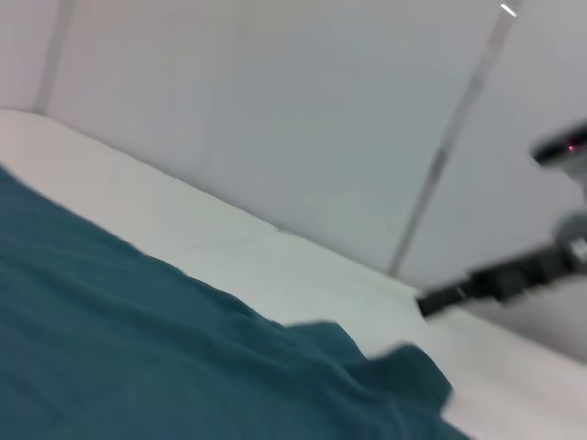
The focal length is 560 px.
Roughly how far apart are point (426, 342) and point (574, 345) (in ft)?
0.82

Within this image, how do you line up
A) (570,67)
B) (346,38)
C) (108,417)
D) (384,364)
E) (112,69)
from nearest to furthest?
1. (108,417)
2. (384,364)
3. (570,67)
4. (346,38)
5. (112,69)

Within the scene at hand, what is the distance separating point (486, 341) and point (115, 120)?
0.75 m

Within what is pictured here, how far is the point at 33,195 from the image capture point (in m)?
0.66

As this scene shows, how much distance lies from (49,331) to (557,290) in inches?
24.44

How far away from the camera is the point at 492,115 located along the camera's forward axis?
73.1cm

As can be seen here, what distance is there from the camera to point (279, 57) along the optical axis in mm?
870

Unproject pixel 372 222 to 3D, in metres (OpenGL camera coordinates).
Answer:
(0.127, 0.002, -0.830)

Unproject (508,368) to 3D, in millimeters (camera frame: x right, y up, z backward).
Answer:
(244, -161, -622)

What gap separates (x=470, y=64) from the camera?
0.74 m

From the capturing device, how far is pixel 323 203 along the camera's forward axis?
0.86 m

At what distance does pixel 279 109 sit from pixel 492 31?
1.066 feet

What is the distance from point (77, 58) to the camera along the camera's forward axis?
106.5cm

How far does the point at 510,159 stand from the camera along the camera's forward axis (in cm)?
72.8

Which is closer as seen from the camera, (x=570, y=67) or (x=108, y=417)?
(x=108, y=417)

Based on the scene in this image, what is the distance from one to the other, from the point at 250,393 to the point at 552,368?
432 mm

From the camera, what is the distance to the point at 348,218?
33.36 inches

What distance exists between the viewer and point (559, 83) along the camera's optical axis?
2.265ft

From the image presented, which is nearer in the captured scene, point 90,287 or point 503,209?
point 90,287

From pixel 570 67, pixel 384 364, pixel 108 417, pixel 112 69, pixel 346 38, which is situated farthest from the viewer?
pixel 112 69

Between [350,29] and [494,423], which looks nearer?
[494,423]

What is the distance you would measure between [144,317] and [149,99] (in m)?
0.62

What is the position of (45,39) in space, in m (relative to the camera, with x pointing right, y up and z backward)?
(-0.448, 0.341, -1.046)
